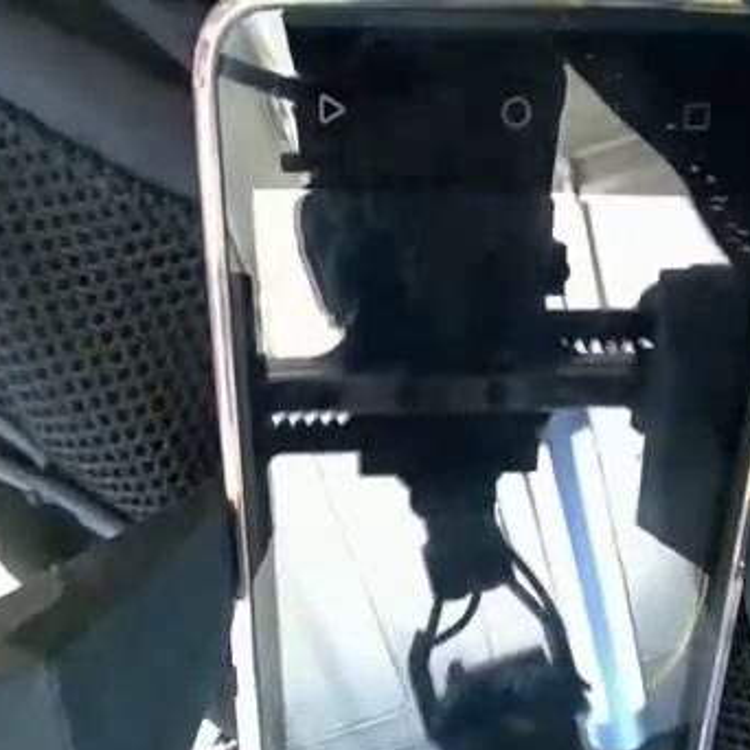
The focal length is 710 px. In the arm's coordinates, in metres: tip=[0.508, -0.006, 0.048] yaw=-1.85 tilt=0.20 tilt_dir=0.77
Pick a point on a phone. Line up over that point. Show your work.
Phone: pixel (494, 395)
Going straight down, the gripper lands at: (494, 518)
Error right in the picture ≈ 0.000 m
Error up in the picture ≈ 0.023 m
Picture right, in the arm's axes = (cos(yaw), sin(yaw)) = (cos(-1.85), sin(-1.85)) = (-0.276, -0.961)
Picture up, in the arm's axes = (-sin(yaw), cos(yaw)) = (0.961, -0.276)
Move = error right * picture right + error up * picture up = 0.000 * (-0.276, -0.961) + 0.023 * (0.961, -0.276) = (0.022, -0.006) m
Goal = tip + move = (0.508, -0.006) + (0.022, -0.006) = (0.530, -0.012) m
Length of the move = sqrt(0.022^2 + (-0.006)^2) = 0.023 m
Lined up before moving (within 0.02 m)? 0.023 >= 0.02, so no
